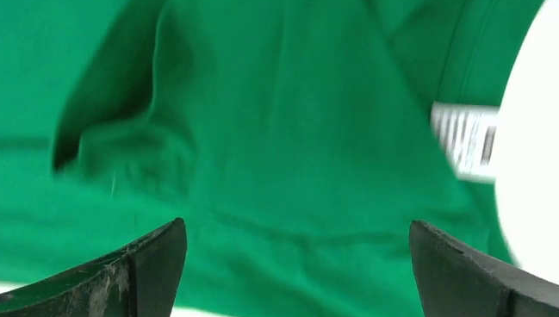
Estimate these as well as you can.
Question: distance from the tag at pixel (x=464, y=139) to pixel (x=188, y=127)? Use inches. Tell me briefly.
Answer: Around 5.4 inches, point to point.

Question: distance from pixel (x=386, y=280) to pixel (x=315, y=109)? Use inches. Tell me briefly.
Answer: Around 4.1 inches, point to point.

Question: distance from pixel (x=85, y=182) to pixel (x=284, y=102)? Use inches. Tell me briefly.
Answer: Around 5.6 inches, point to point.

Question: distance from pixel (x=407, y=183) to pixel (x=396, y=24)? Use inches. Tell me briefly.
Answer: Around 2.9 inches, point to point.

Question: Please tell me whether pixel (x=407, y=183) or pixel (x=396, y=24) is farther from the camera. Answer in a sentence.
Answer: The farther one is pixel (x=407, y=183).

